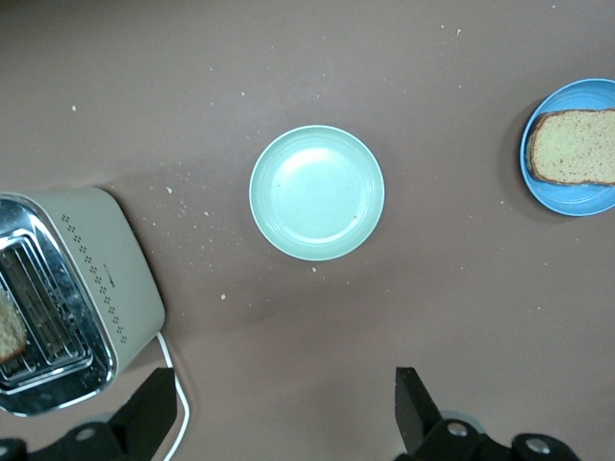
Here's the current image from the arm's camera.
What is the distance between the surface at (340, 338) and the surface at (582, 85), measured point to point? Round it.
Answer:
Around 21 inches, point to point.
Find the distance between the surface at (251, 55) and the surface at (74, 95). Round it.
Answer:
Just about 10 inches.
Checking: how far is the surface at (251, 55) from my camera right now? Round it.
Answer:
Looks like 21 inches.
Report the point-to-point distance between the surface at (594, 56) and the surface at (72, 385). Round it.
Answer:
roughly 32 inches
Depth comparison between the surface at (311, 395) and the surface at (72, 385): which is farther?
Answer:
The surface at (311, 395).
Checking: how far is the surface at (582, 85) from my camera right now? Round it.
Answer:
Its depth is about 21 inches.
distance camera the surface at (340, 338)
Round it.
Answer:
Its depth is about 24 inches.
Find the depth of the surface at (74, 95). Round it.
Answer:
Estimated at 21 inches.
